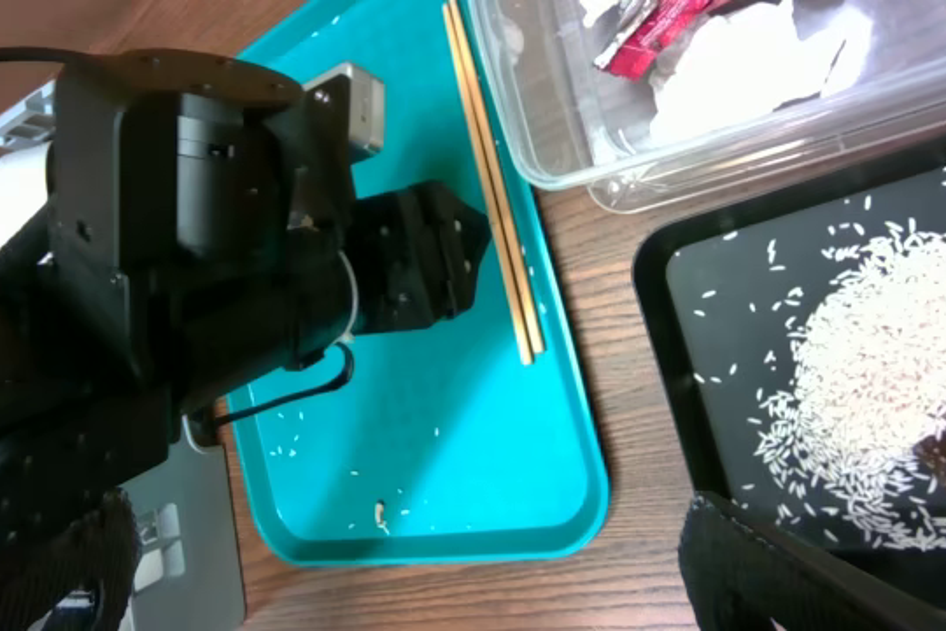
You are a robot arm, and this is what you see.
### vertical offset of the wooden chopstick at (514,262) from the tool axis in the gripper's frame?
down: 4.7 centimeters

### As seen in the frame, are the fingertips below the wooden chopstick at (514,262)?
yes

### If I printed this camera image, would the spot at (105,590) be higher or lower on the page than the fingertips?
lower

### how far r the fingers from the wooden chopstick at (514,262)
27.8 centimeters

